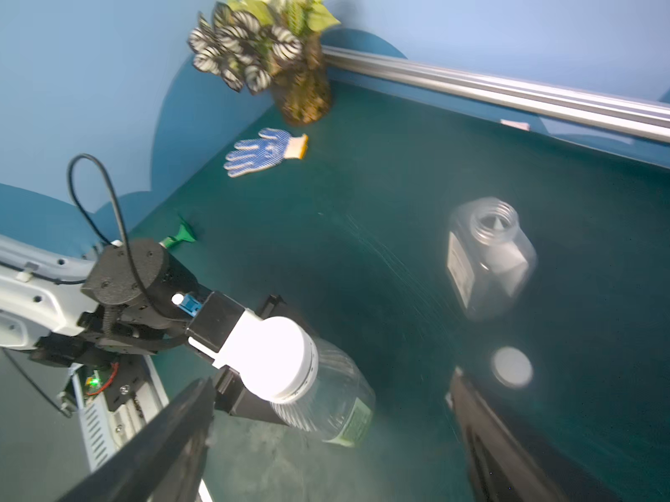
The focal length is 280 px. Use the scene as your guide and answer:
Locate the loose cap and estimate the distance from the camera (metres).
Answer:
(512, 367), 0.340 metres

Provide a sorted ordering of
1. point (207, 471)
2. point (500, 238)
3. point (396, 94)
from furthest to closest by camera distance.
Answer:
point (396, 94) → point (207, 471) → point (500, 238)

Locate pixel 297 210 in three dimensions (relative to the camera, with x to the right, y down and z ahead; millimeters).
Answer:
(-77, -80, 574)

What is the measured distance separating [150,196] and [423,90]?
707 mm

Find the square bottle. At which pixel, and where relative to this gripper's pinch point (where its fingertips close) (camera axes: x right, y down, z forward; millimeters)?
(489,256), offset (145, -41, 177)

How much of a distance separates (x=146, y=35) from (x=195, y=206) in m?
0.344

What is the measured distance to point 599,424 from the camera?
0.305m

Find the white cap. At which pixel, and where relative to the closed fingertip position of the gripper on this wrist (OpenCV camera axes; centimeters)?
(278,361), offset (-3.3, 0.7, 5.2)

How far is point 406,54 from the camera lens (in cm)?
59.9

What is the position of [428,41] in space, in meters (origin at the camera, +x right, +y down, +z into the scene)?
(0.186, -0.390, 0.545)

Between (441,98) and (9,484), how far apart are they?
3.236 feet

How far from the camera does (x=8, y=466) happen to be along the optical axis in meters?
0.461

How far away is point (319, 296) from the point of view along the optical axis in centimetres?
46.4

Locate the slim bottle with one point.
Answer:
(339, 408)

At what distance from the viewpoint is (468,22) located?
0.471m

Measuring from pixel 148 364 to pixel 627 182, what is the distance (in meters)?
0.805

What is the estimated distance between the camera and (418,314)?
1.340ft

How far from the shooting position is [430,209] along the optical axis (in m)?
0.489

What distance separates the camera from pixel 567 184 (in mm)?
445

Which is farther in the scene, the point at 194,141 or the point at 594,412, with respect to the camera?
the point at 194,141

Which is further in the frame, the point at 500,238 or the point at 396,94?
the point at 396,94
